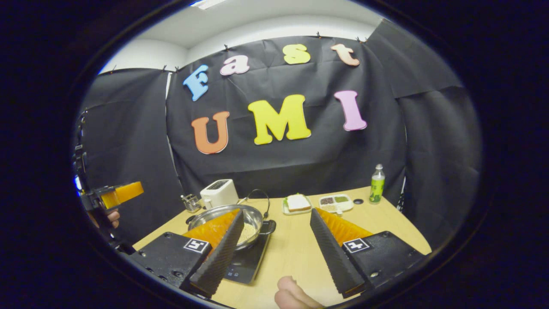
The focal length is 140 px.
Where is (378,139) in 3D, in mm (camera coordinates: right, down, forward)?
(695, -140, 740)

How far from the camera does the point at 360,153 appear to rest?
2.593ft

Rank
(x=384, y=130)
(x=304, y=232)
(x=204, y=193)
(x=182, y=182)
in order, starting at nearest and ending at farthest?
(x=304, y=232), (x=204, y=193), (x=384, y=130), (x=182, y=182)

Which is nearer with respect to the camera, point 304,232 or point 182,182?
point 304,232

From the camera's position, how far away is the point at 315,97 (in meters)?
0.785

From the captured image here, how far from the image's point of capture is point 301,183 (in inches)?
34.55

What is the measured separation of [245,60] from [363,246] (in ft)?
3.932

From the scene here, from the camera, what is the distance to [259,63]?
0.781m

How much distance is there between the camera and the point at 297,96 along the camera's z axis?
31.64 inches

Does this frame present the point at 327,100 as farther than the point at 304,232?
Yes

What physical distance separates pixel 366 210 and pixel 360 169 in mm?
403

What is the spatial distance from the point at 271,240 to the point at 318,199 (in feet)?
1.231

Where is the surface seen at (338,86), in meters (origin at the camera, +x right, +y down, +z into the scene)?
(0.419, -0.540, 0.745)

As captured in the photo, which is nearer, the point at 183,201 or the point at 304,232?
the point at 304,232

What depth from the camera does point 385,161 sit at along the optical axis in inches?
29.33

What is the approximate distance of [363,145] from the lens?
776 mm

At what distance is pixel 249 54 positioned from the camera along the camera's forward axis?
0.765 meters

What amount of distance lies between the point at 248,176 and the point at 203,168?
1.166ft

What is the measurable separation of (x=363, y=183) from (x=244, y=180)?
32.73 inches

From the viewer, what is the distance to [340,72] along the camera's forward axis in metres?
0.714

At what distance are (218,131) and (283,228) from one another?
2.570ft

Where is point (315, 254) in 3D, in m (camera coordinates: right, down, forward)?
(0.124, 0.341, 0.318)

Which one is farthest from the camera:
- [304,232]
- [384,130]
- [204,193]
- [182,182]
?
[182,182]
